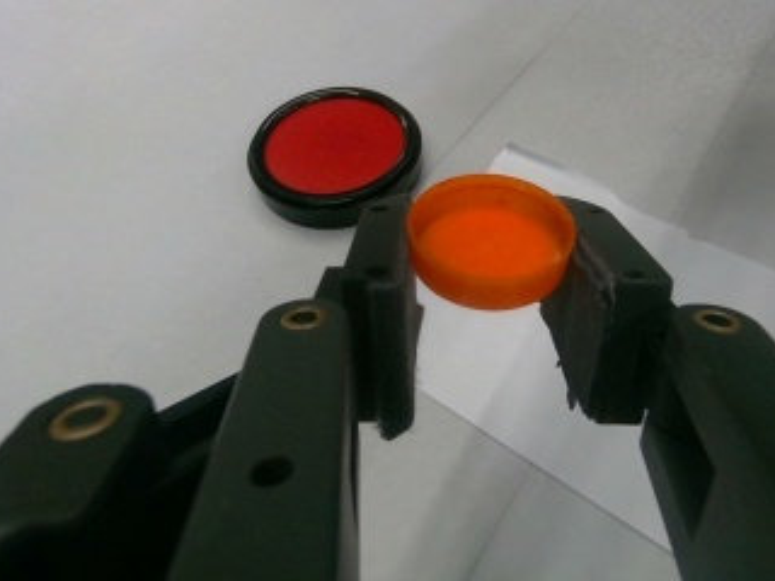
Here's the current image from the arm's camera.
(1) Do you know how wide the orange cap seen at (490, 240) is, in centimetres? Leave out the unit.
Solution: 2.4
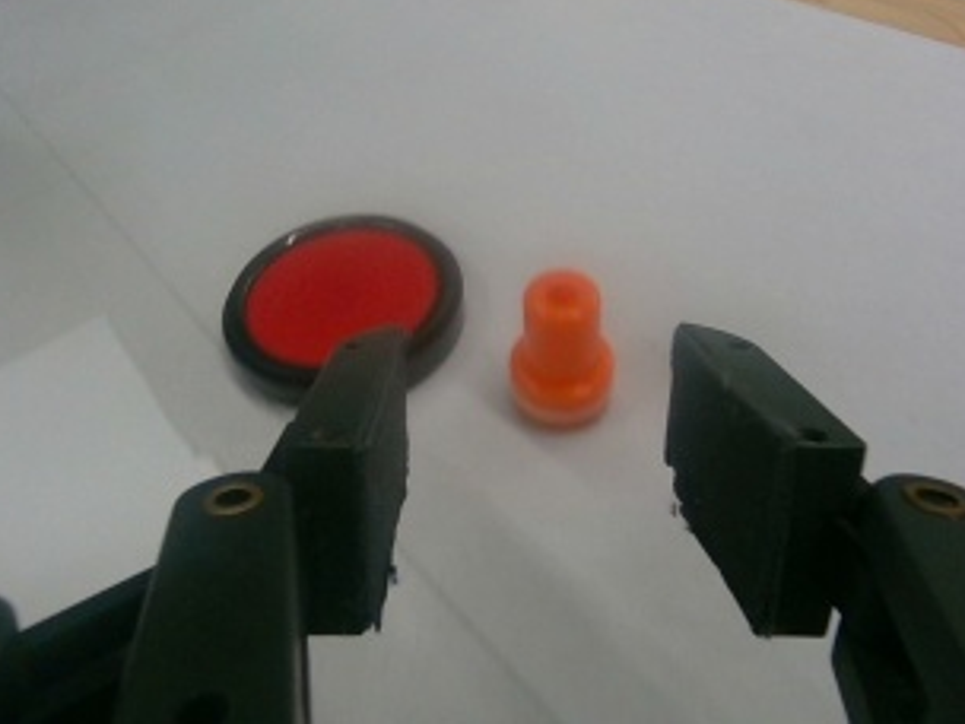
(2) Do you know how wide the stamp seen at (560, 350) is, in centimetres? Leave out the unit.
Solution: 2.5
